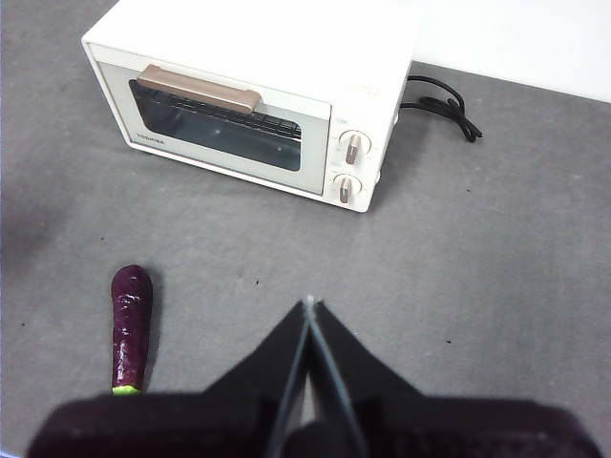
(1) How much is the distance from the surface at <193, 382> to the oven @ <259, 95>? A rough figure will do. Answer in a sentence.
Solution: The 3D distance between the surface at <193, 382> and the oven @ <259, 95> comes to 13 inches.
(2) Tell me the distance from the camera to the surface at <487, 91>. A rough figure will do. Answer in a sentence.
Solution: The camera is separated from the surface at <487, 91> by 31 inches.
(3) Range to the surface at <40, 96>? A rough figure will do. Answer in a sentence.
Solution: By my estimate, the surface at <40, 96> is 28 inches from the camera.
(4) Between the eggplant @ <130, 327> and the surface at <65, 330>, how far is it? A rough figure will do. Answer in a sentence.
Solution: In the real scene, the surface at <65, 330> and the eggplant @ <130, 327> are separated by 4 inches, point to point.
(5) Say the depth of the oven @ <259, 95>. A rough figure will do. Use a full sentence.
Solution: The distance between the camera and the oven @ <259, 95> comes out to 19 inches.
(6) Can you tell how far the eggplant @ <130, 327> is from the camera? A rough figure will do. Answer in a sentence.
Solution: Relative to the camera, the eggplant @ <130, 327> sits at a depth of 19 inches.
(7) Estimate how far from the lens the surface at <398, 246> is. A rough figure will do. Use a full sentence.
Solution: The distance between the camera and the surface at <398, 246> comes out to 24 inches.
